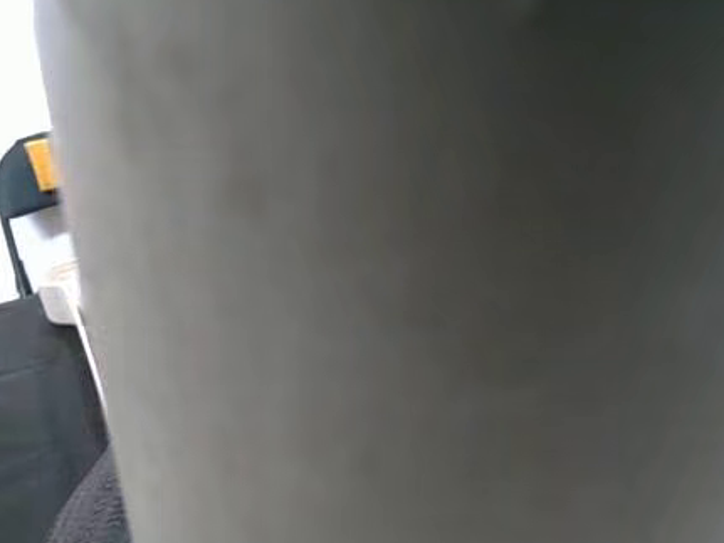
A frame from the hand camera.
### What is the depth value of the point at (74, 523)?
The depth is 7.0 centimeters.

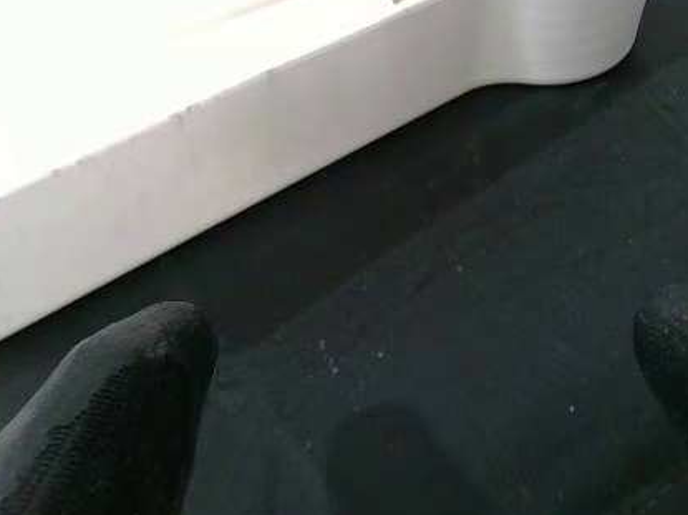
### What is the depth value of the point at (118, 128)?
The depth is 16.9 centimeters.

